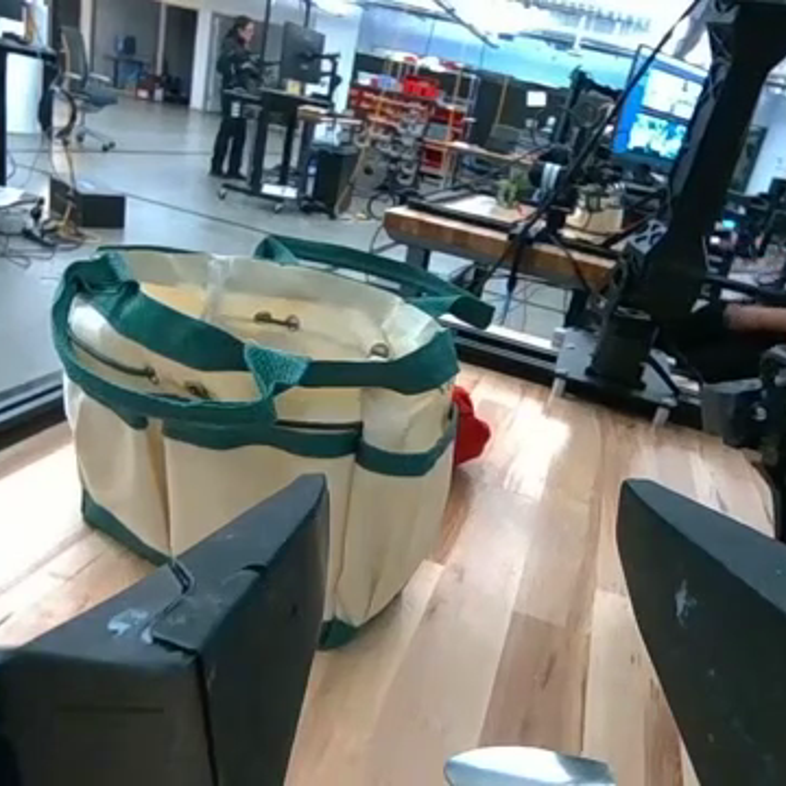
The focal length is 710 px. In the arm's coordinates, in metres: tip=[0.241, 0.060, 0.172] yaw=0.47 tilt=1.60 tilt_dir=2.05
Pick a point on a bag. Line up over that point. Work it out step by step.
Bag: pixel (256, 415)
Where the gripper would land: below the picture
Gap right in the picture ~ -0.063 m
Gap up in the picture ~ 0.165 m
Picture right, in the arm's axes = (cos(yaw), sin(yaw)) = (cos(0.47), sin(0.47)) = (0.892, 0.453)
Picture up, in the arm's axes = (-sin(yaw), cos(yaw)) = (-0.453, 0.892)
Move = gap right * picture right + gap up * picture up = -0.063 * (0.892, 0.453) + 0.165 * (-0.453, 0.892) = (-0.131, 0.119) m
Goal = tip + move = (0.241, 0.060) + (-0.131, 0.119) = (0.110, 0.179) m
Distance to move = sqrt((-0.131)**2 + 0.119**2) = 0.177 m
Lined up before moving (within 0.02 m)? 0.177 >= 0.02, so no
